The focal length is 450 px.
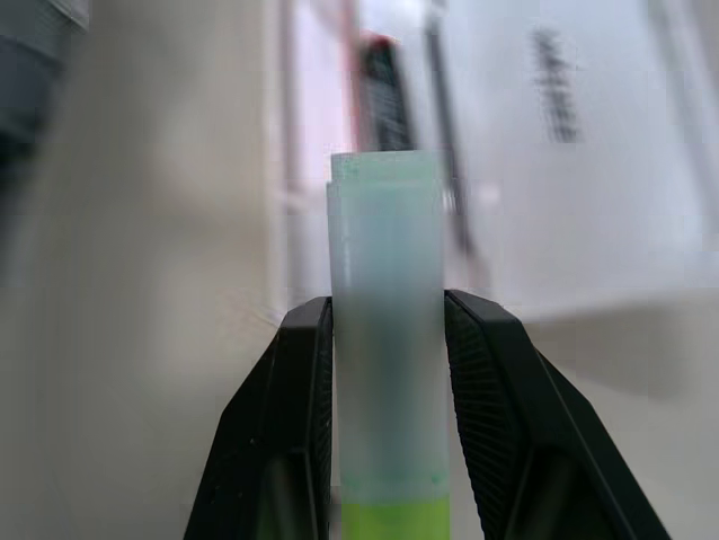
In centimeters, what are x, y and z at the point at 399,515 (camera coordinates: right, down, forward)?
(0.8, 5.2, 9.3)

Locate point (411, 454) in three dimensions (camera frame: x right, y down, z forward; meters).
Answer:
(0.011, 0.039, 0.093)

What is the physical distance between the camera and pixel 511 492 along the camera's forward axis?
0.06 meters

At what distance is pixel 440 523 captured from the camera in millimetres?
96

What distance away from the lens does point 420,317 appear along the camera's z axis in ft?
0.30

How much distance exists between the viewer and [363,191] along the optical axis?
0.302 feet

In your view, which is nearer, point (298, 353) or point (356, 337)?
point (298, 353)

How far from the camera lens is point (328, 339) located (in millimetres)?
87

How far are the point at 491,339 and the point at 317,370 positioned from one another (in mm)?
28

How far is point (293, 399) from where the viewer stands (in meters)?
0.06

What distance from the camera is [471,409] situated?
0.08 meters

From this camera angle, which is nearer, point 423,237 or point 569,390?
point 569,390

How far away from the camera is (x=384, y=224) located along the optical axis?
0.09 meters

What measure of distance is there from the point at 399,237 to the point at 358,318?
1.9 centimetres

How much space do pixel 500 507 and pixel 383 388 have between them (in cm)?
3.3

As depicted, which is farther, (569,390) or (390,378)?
(390,378)

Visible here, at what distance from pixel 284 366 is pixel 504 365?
3.4 centimetres

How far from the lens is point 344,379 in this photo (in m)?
0.10

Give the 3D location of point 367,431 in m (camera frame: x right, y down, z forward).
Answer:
(0.002, 0.034, 0.094)

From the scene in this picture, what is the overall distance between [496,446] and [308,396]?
0.03 m
